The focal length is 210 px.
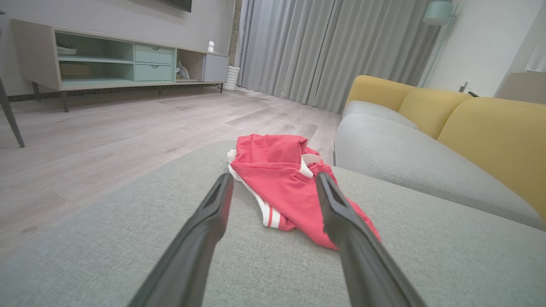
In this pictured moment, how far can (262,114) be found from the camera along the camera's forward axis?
2.32 m

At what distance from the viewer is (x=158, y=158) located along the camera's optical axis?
108.0 cm

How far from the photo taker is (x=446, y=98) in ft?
4.99

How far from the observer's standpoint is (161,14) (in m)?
2.02

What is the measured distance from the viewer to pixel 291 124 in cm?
221.7

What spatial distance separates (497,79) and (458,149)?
837mm

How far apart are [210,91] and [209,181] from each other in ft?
9.44

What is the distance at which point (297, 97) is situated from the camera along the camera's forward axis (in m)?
3.70

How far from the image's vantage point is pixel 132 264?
18.7 cm

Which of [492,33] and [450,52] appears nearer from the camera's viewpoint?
[492,33]

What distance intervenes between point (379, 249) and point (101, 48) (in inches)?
87.51

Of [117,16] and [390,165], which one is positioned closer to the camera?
[390,165]

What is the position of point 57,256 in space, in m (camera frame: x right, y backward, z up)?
(-0.203, -0.185, -0.087)

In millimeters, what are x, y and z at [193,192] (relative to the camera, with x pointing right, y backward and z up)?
(-113, -292, -40)

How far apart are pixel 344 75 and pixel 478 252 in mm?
3584

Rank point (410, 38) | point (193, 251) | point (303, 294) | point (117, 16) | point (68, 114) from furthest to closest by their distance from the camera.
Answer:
1. point (410, 38)
2. point (117, 16)
3. point (68, 114)
4. point (303, 294)
5. point (193, 251)

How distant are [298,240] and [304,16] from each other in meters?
3.90

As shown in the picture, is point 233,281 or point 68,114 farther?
point 68,114

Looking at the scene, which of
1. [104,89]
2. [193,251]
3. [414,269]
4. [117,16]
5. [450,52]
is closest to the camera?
[193,251]

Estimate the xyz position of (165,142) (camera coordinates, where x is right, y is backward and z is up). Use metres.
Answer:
(-0.650, -1.248, 0.125)

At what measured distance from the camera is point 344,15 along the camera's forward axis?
121.90 inches

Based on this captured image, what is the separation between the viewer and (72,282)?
0.17m

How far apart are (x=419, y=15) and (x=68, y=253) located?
13.459 feet
